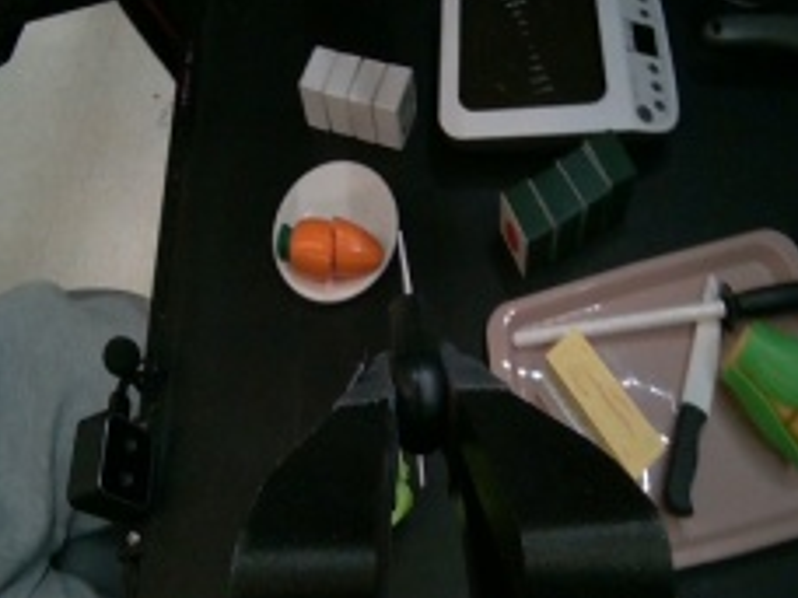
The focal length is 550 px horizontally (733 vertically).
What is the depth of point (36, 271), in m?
1.253
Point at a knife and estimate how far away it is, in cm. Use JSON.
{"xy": [701, 379], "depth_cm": 33.7}
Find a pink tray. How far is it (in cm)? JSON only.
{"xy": [743, 498], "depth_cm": 31.5}
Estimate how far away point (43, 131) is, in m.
1.421
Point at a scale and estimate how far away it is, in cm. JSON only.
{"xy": [572, 47], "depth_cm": 42.6}
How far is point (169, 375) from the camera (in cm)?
40.0
